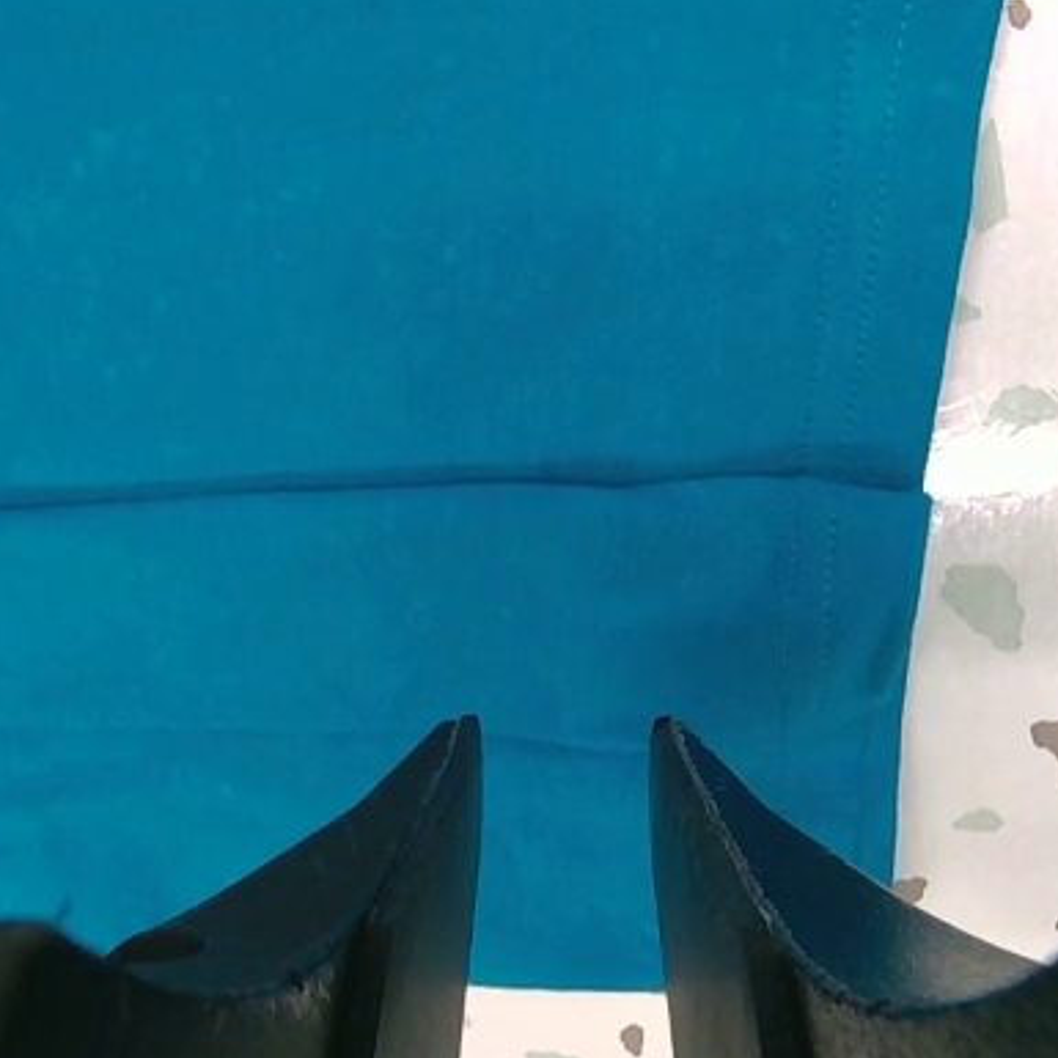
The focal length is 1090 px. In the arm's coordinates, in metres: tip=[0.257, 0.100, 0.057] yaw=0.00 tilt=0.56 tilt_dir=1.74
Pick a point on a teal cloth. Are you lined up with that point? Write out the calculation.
Teal cloth: pixel (234, 366)
Where the gripper would land: (593, 633)
Offset right in the picture: about -0.061 m
Offset up in the picture: about 0.046 m
Picture right, in the arm's axes = (cos(yaw), sin(yaw)) = (cos(0.00), sin(0.00)) = (1.000, 0.000)
Picture up, in the arm's axes = (-sin(yaw), cos(yaw)) = (0.000, 1.000)
Move = offset right * picture right + offset up * picture up = -0.061 * (1.000, 0.000) + 0.046 * (0.000, 1.000) = (-0.061, 0.046) m
Target = tip + move = (0.257, 0.100) + (-0.061, 0.046) = (0.196, 0.146) m
Distance to move = sqrt((-0.061)^2 + 0.046^2) = 0.076 m
Lined up (within 0.02 m)? 0.076 >= 0.02, so no
